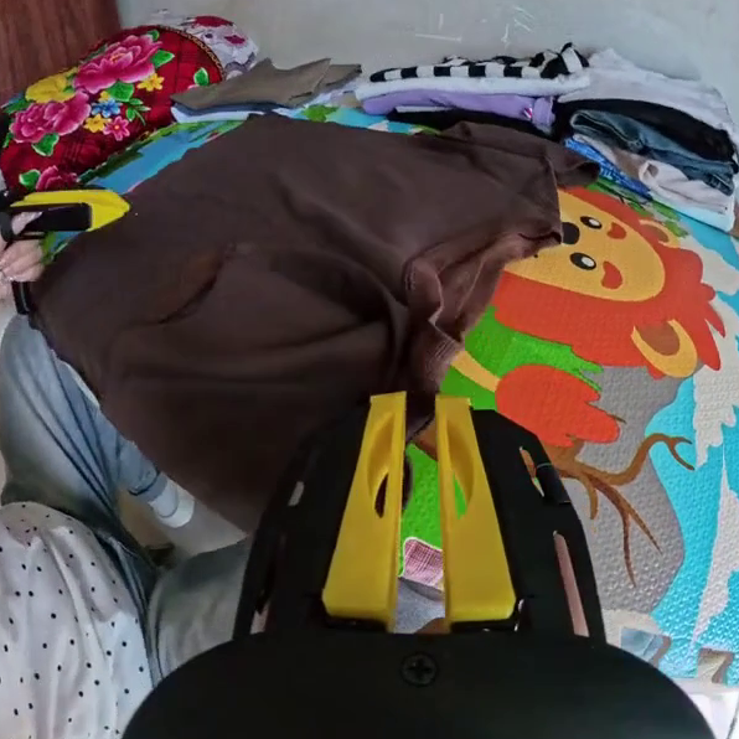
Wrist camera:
What's the distance from my viewpoint to the spot at pixel [377, 585] in meters?
=> 0.059
What's the distance from my viewpoint to the spot at pixel [606, 496] in meters?
=> 0.181
What's the distance from my viewpoint to the spot at pixel [621, 258] in meters?
=> 0.314
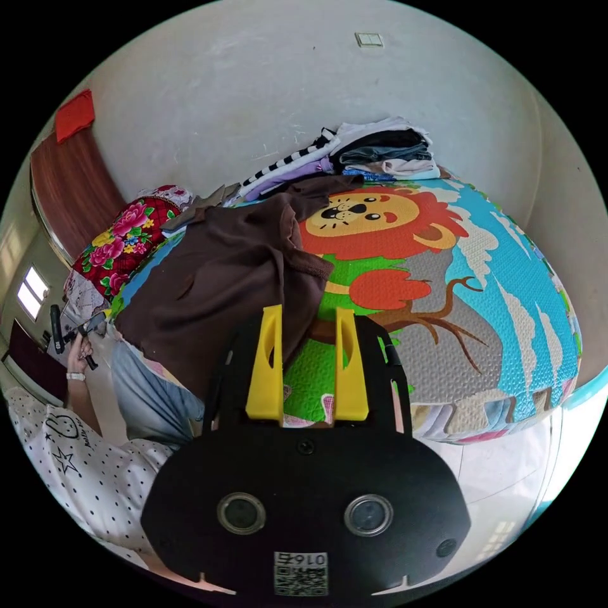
What's the distance from my viewpoint to the spot at pixel [304, 166] in meters?
=> 0.489
What's the distance from my viewpoint to the spot at pixel [267, 458] in meters?
=> 0.040
What's the distance from my viewpoint to the spot at pixel [424, 310] in meters?
=> 0.162
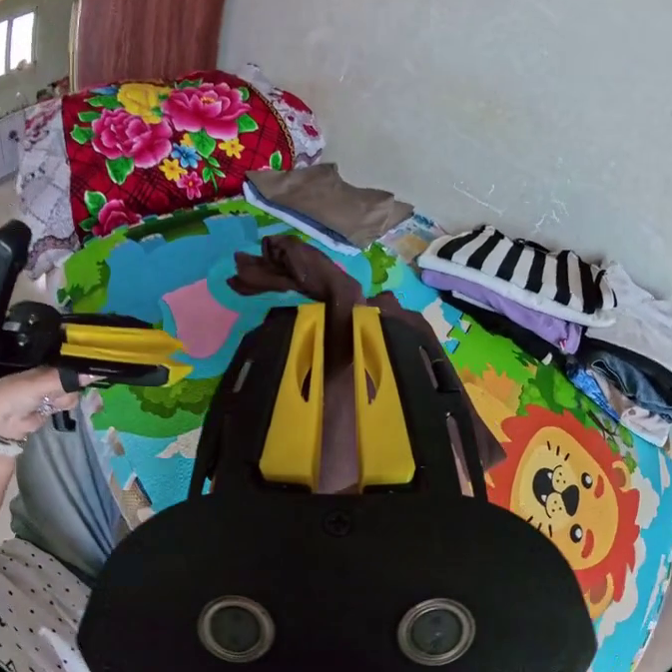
What's the distance from my viewpoint to the spot at pixel [322, 240] in meters?
=> 0.605
What's the distance from my viewpoint to the spot at pixel [286, 429] in meters?
=> 0.071
What's the distance from my viewpoint to the spot at pixel [167, 207] in meters?
=> 0.542
